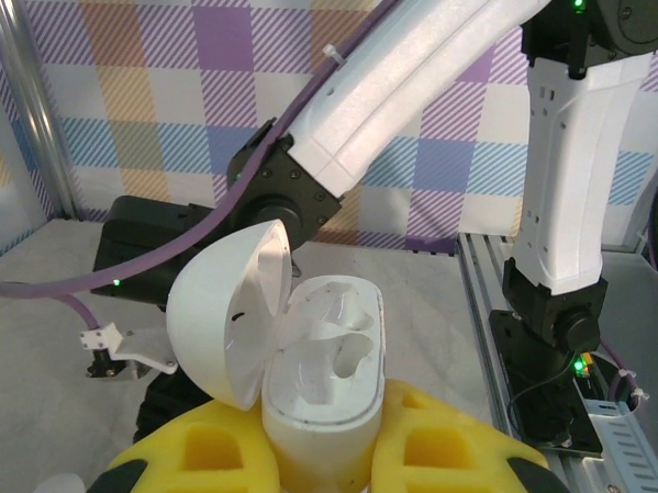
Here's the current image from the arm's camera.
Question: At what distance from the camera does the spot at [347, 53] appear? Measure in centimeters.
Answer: 26.7 cm.

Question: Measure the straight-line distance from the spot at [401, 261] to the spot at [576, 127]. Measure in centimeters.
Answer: 39.7 cm.

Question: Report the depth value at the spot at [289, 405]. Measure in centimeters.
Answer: 6.6 cm.

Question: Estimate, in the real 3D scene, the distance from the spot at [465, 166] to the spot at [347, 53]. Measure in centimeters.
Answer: 47.9 cm.

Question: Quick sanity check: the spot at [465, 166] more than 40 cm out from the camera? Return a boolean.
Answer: True

